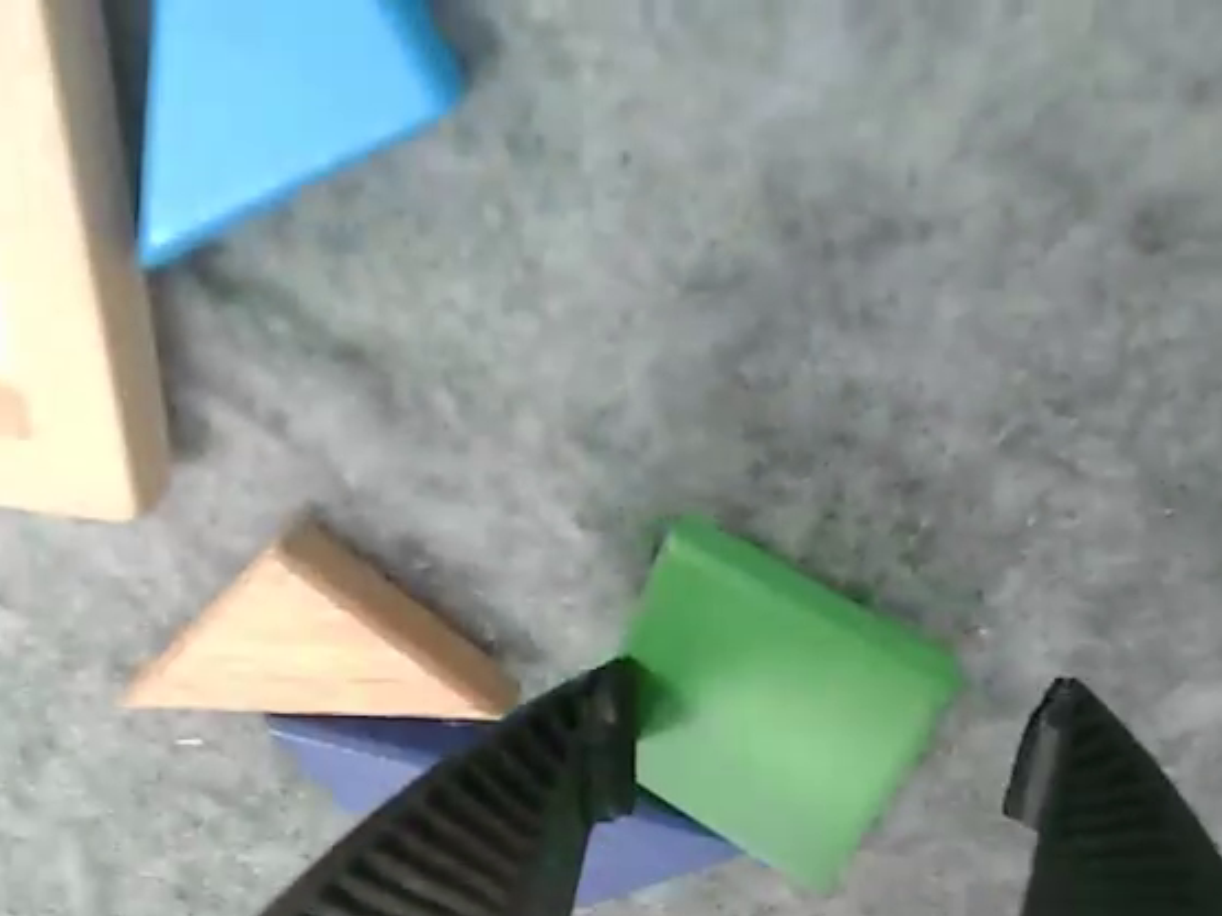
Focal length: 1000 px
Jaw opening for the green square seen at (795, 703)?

I'd estimate 3.4 cm.

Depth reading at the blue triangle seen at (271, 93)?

Somewhere near 8.2 cm.

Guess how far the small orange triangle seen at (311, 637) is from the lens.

Its depth is about 11.2 cm.

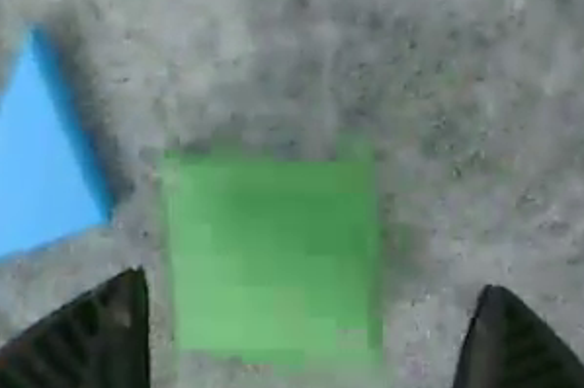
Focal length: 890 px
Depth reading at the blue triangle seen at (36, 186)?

Somewhere near 14.3 cm.

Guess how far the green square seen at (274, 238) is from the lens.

Its depth is about 14.5 cm.

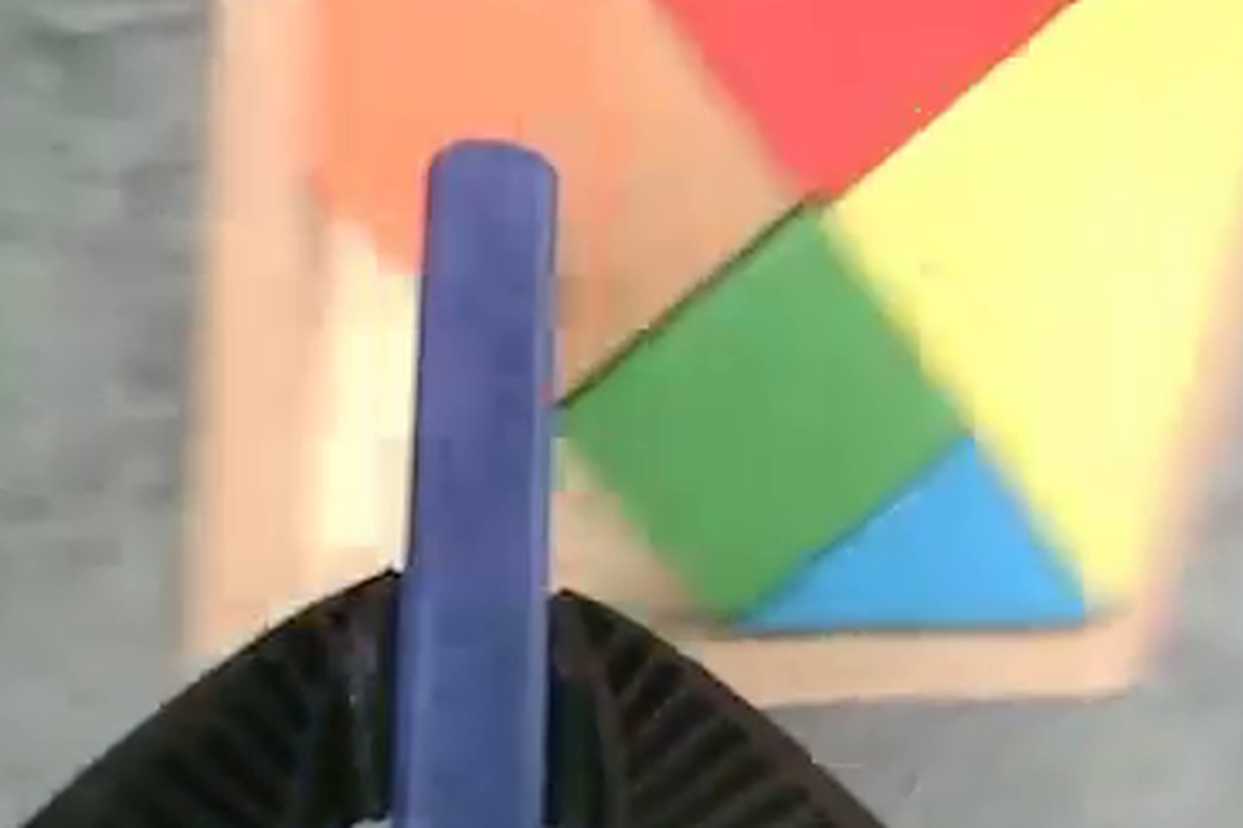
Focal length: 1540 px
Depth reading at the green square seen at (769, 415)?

Somewhere near 17.0 cm.

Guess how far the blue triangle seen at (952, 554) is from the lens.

Its depth is about 18.5 cm.

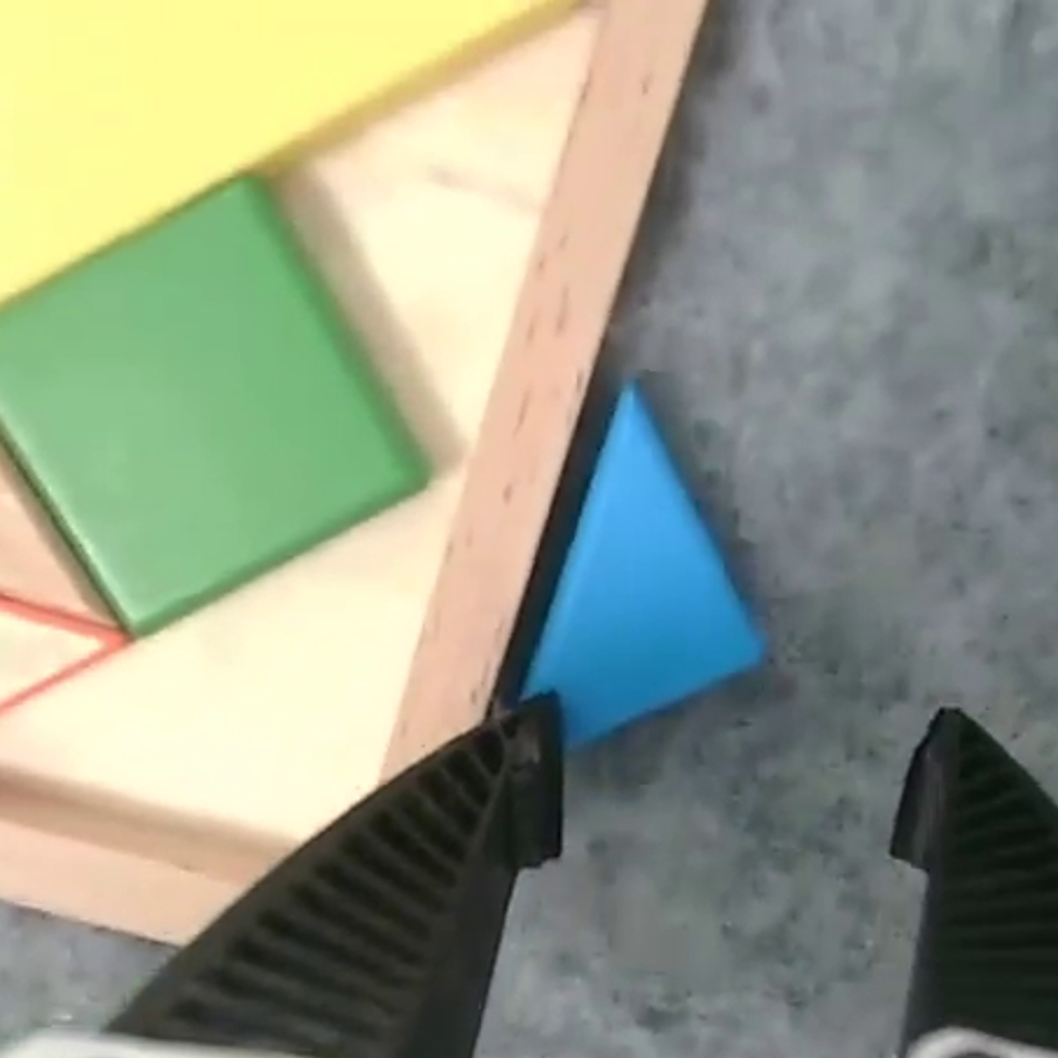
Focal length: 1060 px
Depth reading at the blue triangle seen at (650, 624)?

Somewhere near 11.9 cm.

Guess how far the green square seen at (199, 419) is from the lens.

Its depth is about 10.8 cm.

